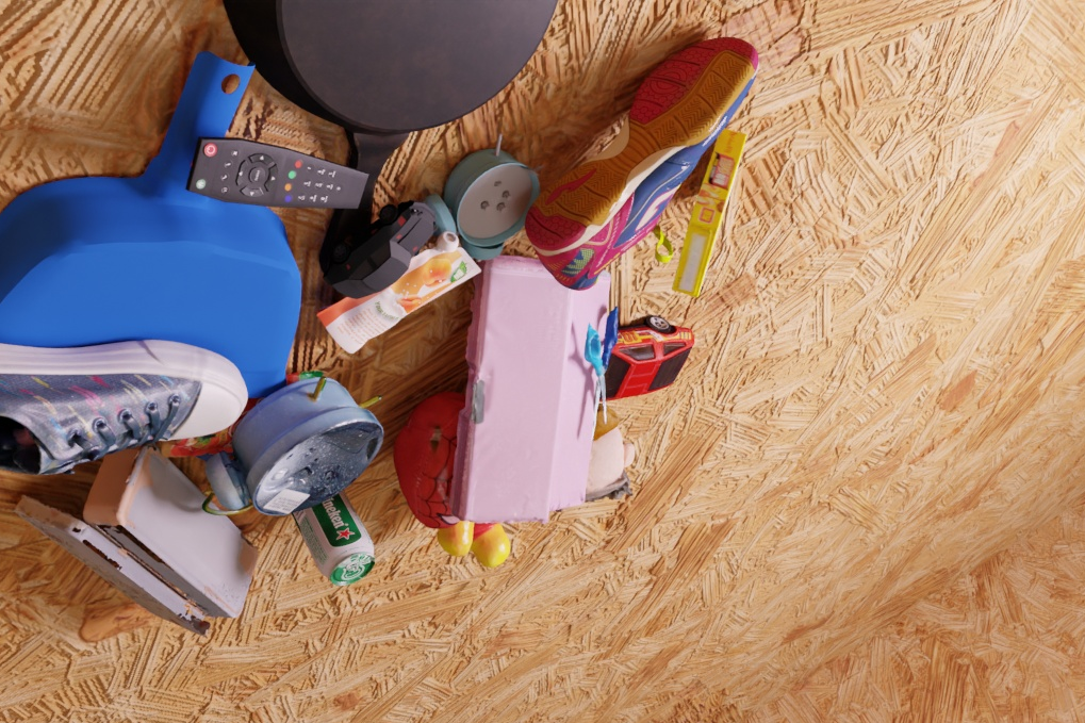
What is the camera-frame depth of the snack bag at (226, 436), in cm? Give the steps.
Edges: (168, 457), (325, 374)
Real size across the view: about 14.5 cm
Size in pixels = sqrt((325 - 168)^2 + (457 - 374)^2) = 178 px
Focal length: about 980 px
Depth = focal length * real size / size in pixels = 980 * 14.5 / 178 = 79.8 cm
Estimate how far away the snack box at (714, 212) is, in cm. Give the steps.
Edges: (732, 130), (683, 293)
Real size across the view: about 14.8 cm
Size in pixels = sqrt((732 - 683)^2 + (293 - 130)^2) = 170 px
Depth = focal length * real size / size in pixels = 980 * 14.8 / 170 = 85.3 cm
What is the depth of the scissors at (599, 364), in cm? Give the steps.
Edges: (610, 311), (610, 431)
Real size across the view: about 11.3 cm
Size in pixels = 431 - 311 = 120 px
Depth = focal length * real size / size in pixels = 980 * 11.3 / 120 = 92.3 cm
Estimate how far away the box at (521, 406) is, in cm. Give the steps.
Edges: (534, 259), (502, 523)
Real size across the view: about 23.8 cm
Size in pixels = sqrt((534 - 502)^2 + (523 - 259)^2) = 266 px
Depth = focal length * real size / size in pixels = 980 * 23.8 / 266 = 87.7 cm
